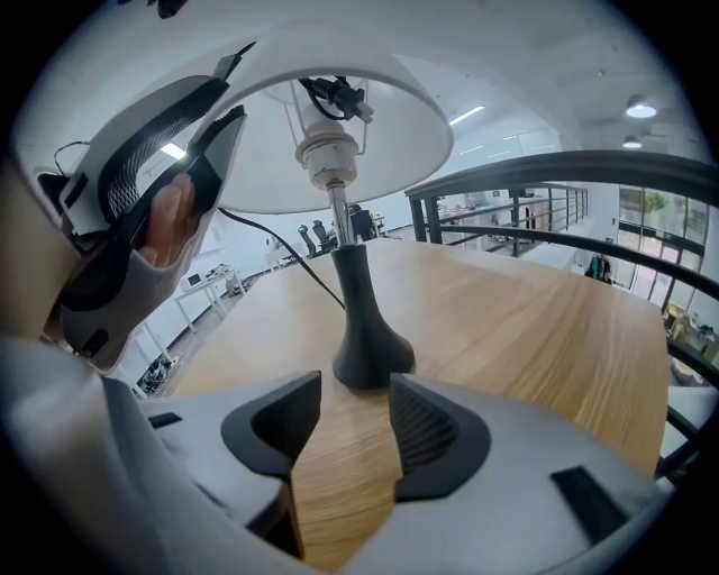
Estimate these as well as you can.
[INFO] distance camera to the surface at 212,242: 3.960 m
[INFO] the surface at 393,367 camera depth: 0.160 m
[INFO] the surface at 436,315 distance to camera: 0.239 m
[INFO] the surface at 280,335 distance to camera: 0.298 m
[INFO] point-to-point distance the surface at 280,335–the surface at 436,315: 0.277 m
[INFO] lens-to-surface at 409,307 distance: 0.278 m
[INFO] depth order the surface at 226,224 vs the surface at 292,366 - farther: The surface at 226,224
